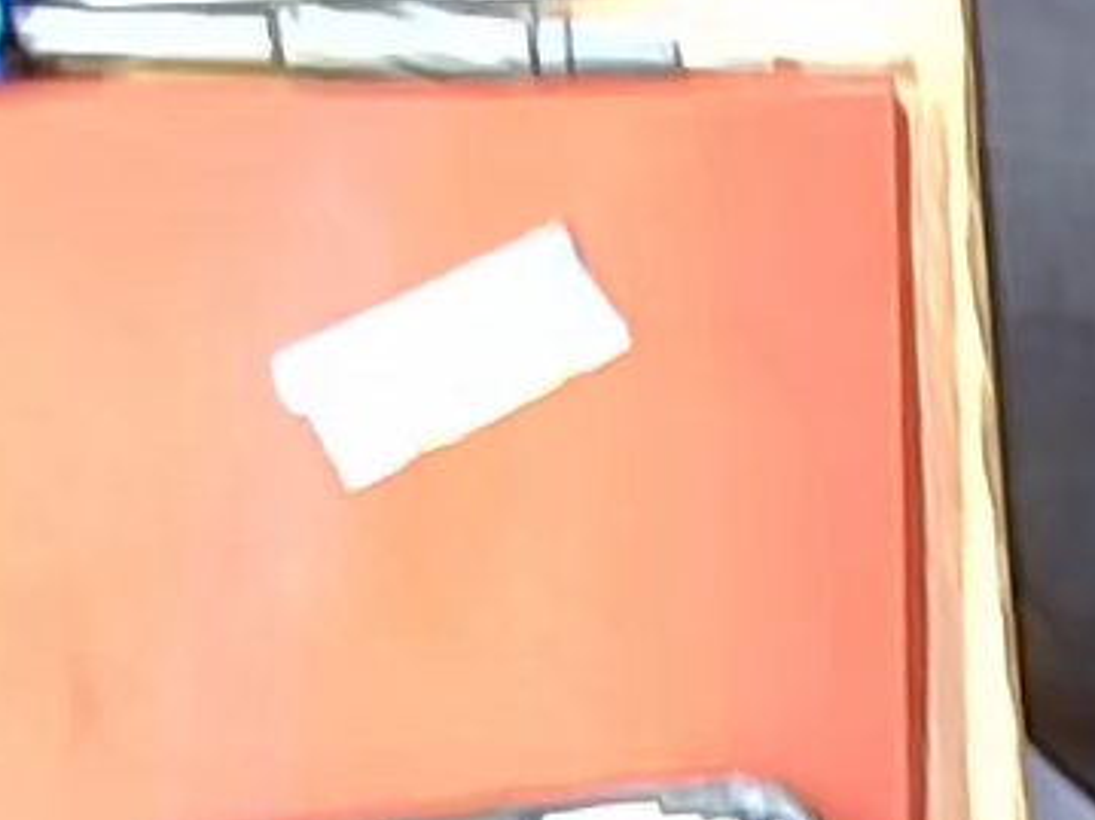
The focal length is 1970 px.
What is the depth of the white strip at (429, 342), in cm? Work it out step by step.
Edge pixels: (304, 426), (596, 280)
True span: about 4.0 cm
Span in pixels = sqrt((596 - 304)^2 + (426 - 280)^2) = 326 px
Distance = focal length * true span / span in pixels = 1970 * 4.0 / 326 = 24.2 cm
